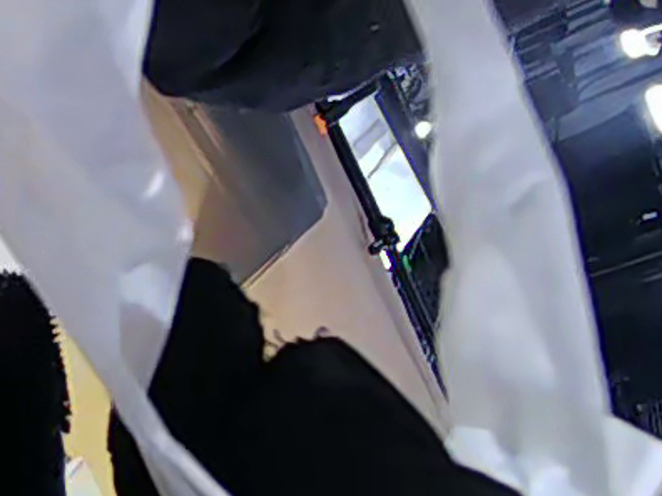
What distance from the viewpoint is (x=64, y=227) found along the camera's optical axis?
3.84 inches

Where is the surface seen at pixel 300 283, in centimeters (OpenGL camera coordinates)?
(-3.2, -3.3, -89.8)

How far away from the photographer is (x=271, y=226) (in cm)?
86.9

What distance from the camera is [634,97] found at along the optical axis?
394.7 cm

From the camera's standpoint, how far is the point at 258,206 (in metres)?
0.86

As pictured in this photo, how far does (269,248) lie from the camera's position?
850mm

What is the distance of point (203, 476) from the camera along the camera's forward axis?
88mm

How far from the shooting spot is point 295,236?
0.91m

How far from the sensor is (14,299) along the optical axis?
108 mm

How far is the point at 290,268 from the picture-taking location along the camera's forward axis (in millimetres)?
888
